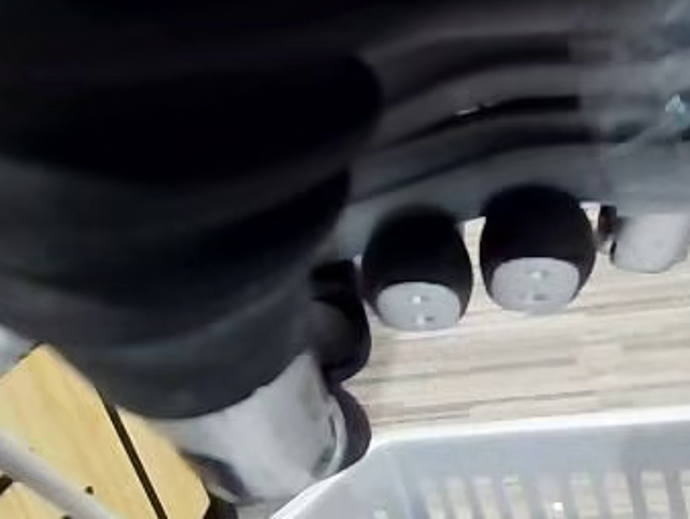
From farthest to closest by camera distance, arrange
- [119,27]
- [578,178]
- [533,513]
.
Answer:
1. [533,513]
2. [578,178]
3. [119,27]

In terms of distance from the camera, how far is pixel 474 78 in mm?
74

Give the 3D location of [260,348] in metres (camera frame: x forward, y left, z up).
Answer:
(0.074, 0.010, -0.011)

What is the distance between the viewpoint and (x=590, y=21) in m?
0.06

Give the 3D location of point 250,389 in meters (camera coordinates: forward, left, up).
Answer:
(0.077, 0.011, -0.016)

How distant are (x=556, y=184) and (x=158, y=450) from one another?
917 millimetres

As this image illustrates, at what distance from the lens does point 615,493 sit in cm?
23.2

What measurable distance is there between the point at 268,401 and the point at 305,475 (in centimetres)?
2.0

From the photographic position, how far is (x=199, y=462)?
0.298ft

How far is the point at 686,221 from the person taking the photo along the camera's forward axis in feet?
0.33

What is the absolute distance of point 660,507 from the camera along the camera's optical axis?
22.5 cm

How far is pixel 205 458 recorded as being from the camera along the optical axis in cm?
8.9

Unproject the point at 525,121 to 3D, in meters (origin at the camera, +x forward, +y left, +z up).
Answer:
(0.081, -0.024, 0.018)

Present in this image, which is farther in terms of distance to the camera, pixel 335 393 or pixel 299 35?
pixel 335 393

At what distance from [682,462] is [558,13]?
22.3 cm

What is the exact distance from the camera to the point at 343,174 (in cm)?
7.4

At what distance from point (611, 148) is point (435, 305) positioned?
38 millimetres

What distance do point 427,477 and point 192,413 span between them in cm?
21.9

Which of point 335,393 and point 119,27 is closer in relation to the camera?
point 119,27

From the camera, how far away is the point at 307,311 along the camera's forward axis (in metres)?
0.08

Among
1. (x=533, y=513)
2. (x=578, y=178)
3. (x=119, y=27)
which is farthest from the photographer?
(x=533, y=513)

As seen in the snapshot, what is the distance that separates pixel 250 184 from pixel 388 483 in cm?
24.2
